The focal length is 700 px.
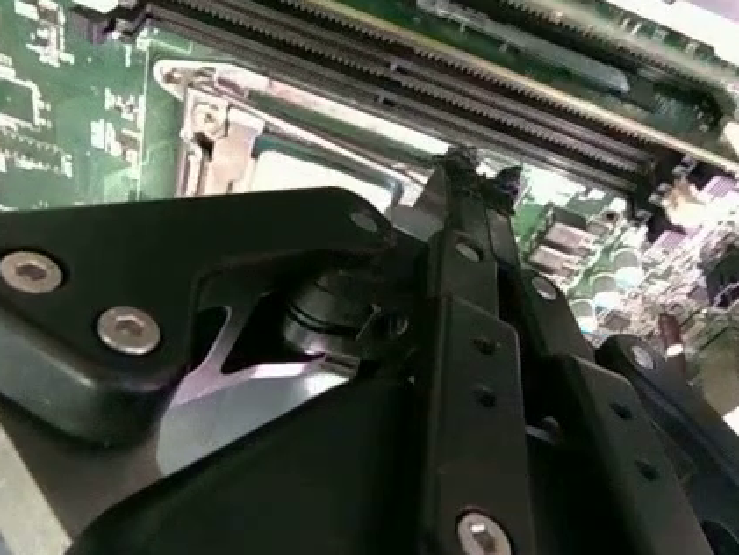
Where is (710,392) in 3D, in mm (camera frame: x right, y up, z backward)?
(109, -37, -219)

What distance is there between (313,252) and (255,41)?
8.7cm

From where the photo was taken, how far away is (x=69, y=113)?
20.1 cm

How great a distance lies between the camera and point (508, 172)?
16.2 centimetres

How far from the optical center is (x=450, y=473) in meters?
0.068

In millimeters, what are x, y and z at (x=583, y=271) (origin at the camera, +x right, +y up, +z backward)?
(66, 2, -212)

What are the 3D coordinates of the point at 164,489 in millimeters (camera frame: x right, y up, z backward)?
(-18, -19, -64)

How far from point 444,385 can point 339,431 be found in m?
0.013

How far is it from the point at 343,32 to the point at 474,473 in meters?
0.122

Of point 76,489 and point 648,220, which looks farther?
point 648,220

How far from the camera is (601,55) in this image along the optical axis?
0.156m

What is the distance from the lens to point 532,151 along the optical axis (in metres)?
0.177

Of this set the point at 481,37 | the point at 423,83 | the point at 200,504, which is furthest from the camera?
the point at 423,83

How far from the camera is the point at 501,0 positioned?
0.152 meters

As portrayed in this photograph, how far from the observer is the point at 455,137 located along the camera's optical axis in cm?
18.0

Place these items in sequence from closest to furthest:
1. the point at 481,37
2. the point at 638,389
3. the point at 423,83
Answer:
the point at 638,389
the point at 481,37
the point at 423,83

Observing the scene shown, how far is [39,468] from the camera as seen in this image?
0.070 metres

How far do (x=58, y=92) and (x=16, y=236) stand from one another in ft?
0.447

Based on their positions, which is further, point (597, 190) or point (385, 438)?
point (597, 190)

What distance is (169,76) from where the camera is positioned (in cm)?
18.4

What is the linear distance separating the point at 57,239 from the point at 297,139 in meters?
0.112

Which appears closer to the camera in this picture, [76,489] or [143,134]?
[76,489]

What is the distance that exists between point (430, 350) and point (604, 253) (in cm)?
13.4
